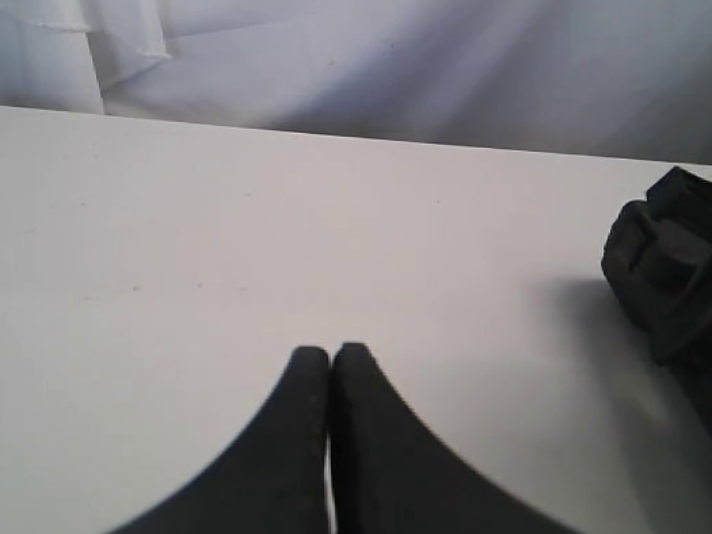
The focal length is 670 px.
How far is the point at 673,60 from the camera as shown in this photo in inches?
32.17

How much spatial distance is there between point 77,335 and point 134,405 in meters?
0.073

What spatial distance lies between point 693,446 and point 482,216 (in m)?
0.249

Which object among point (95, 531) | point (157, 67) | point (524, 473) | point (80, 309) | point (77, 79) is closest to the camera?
point (95, 531)

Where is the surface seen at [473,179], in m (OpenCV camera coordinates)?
(0.109, -0.081, 0.623)

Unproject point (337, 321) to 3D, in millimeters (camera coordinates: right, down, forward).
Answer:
(-12, 36, 437)

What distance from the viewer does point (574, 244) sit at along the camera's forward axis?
1.769ft

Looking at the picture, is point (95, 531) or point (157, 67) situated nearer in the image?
point (95, 531)

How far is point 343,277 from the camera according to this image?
0.478m

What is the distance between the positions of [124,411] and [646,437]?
0.284 metres

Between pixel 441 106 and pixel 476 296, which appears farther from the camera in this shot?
pixel 441 106

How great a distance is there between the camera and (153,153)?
62.2 centimetres

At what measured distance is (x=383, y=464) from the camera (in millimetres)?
78

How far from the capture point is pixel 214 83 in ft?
2.767

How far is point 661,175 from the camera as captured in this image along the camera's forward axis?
66.0 cm

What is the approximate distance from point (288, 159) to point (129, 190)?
0.153m

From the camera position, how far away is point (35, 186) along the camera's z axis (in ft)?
1.819

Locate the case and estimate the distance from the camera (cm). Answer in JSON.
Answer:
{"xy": [674, 278], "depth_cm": 40.1}
